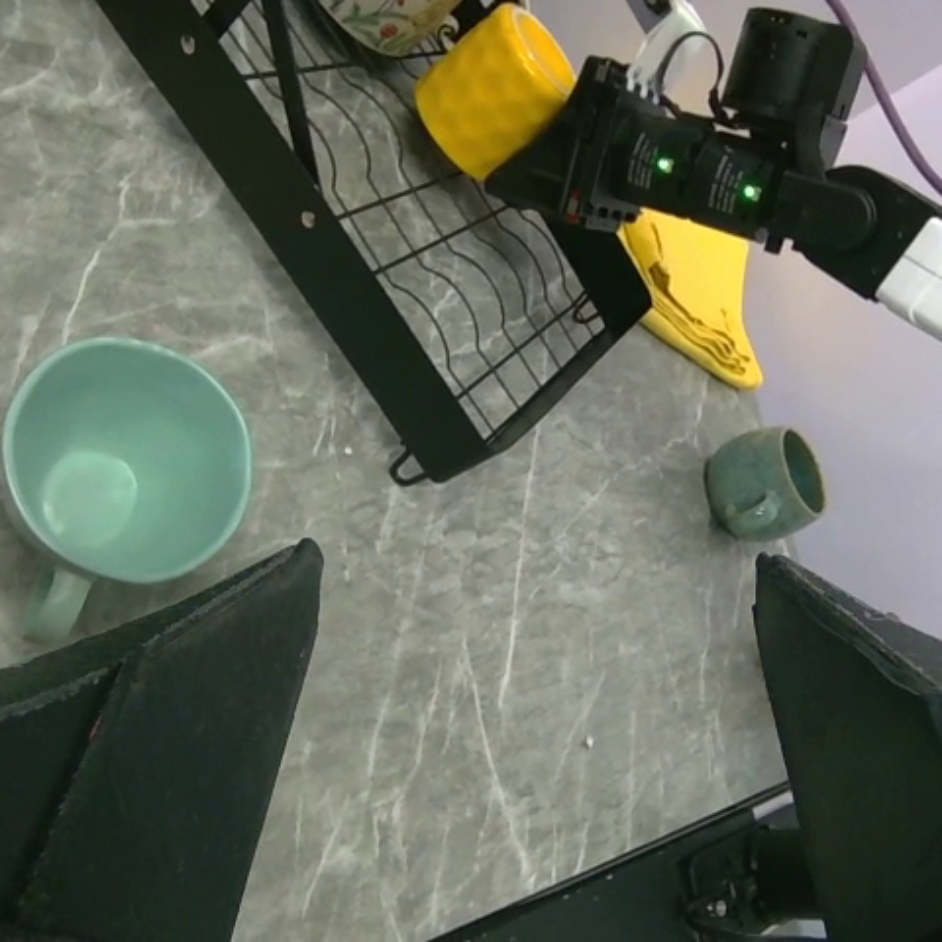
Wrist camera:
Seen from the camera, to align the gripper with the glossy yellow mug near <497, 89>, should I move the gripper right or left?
Left.

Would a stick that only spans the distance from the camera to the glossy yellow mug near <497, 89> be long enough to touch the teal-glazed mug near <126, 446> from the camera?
Yes.

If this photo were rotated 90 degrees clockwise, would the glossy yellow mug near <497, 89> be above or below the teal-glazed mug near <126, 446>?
Below.

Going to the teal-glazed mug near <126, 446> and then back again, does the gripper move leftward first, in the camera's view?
Yes.

